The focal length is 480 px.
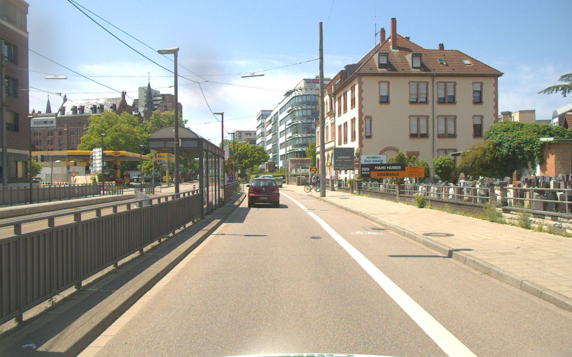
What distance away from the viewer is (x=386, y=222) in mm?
15906

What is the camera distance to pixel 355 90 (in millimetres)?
49879

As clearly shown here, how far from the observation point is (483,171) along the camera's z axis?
124 feet

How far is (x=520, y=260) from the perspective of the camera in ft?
27.6

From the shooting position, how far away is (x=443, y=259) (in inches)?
367

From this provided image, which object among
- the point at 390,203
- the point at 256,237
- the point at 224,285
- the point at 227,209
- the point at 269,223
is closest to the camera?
the point at 224,285

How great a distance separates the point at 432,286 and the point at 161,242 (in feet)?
19.1

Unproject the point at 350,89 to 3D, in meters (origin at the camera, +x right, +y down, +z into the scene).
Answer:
(6.46, -8.89, 52.23)

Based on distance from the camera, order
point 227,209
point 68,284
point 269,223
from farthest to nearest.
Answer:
point 227,209
point 269,223
point 68,284

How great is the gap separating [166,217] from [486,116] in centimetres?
4645

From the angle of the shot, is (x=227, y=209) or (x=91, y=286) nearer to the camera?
(x=91, y=286)

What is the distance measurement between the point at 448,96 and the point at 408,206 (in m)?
34.5

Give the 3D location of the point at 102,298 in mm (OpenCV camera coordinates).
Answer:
(-2264, 1415, 5805)

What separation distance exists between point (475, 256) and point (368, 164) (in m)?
27.3

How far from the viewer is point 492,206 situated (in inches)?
574

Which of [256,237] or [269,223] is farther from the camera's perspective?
[269,223]

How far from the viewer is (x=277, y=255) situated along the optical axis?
9561 millimetres

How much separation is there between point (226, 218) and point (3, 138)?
2697 centimetres

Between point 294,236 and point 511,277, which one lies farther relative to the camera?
point 294,236

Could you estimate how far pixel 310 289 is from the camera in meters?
6.78

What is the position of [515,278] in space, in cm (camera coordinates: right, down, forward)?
(336, 146, 718)

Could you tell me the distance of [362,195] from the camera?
111ft

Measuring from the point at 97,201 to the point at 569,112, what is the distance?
55.4 meters
